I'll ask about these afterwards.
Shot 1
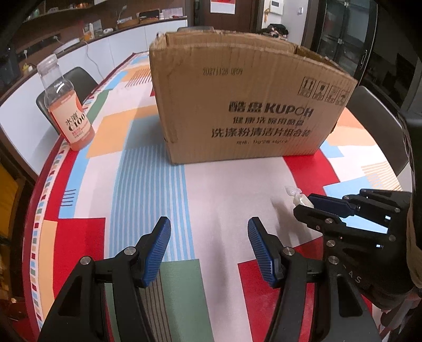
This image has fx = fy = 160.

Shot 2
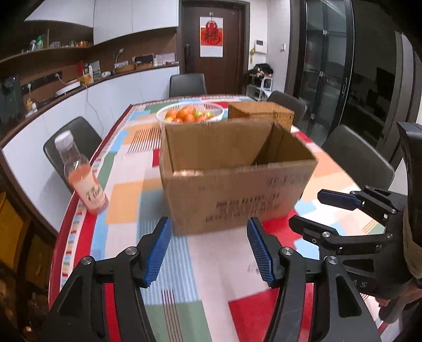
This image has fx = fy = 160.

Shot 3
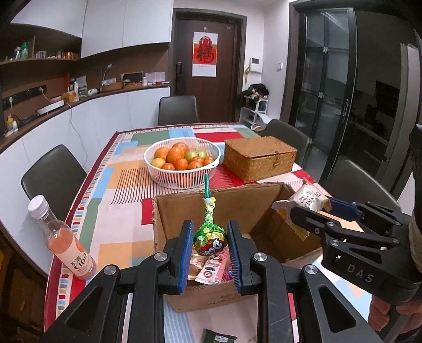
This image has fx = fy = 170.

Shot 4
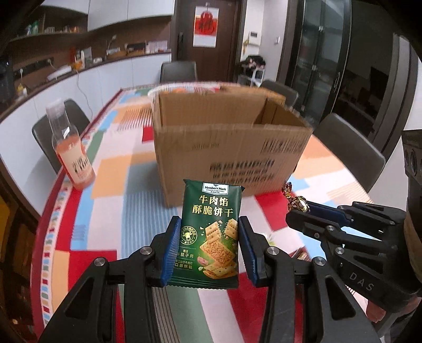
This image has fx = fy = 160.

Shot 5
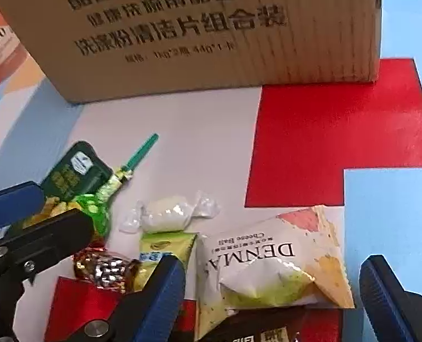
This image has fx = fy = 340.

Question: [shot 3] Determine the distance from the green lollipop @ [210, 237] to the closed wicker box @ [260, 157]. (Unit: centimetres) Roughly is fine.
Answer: 45 centimetres

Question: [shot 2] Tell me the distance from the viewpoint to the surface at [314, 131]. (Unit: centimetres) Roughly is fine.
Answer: 148 centimetres

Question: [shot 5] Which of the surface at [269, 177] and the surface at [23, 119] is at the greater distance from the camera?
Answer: The surface at [23, 119]

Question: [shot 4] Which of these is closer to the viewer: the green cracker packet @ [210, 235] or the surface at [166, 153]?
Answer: The green cracker packet @ [210, 235]

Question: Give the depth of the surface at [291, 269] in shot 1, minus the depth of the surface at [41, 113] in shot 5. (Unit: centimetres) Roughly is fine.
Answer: -22 centimetres

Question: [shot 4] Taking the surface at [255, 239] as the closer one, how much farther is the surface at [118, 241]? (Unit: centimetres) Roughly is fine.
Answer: 13 centimetres

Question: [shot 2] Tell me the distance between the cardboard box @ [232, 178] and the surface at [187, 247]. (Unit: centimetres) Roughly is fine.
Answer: 16 centimetres

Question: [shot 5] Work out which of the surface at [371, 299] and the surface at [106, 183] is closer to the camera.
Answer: The surface at [371, 299]

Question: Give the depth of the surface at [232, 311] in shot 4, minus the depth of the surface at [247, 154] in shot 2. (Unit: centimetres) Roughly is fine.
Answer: -20 centimetres

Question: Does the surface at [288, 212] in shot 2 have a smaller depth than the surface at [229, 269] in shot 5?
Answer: No

